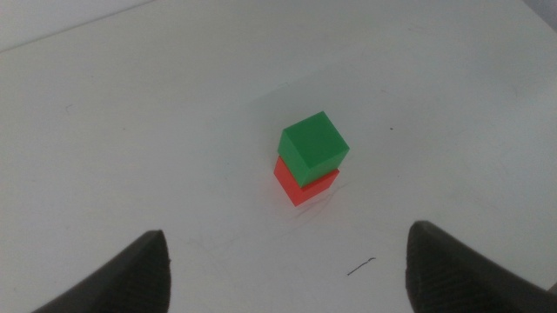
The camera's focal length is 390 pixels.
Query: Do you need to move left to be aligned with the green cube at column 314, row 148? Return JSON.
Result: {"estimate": false}
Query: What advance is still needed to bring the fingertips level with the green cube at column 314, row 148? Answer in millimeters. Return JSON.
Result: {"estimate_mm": 256}
